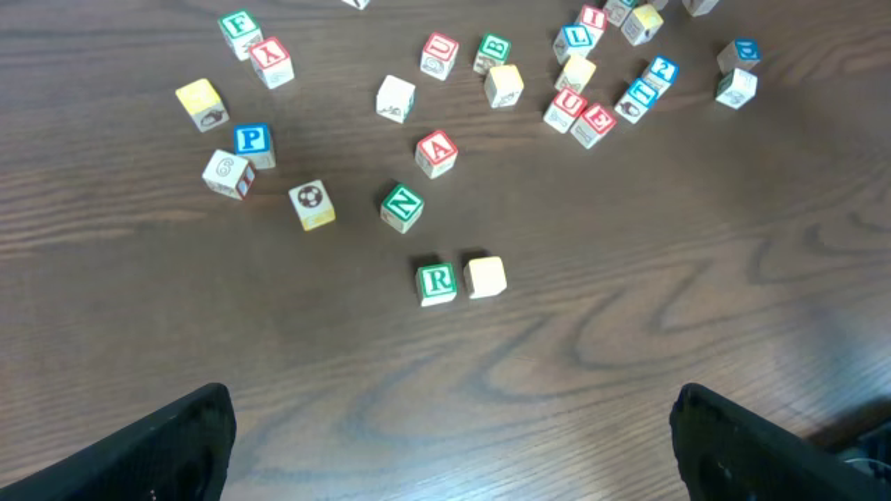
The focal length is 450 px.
Input: In a swap of the block at (199, 98) and the green-faced cube at (404, 203), is the green-faced cube at (404, 203)'s trip across the image toward the left or right?
Output: left
Input: If the frame stays fixed, which way must the picture move to put the block at (199, 98) in the centre, right or left?
Output: right
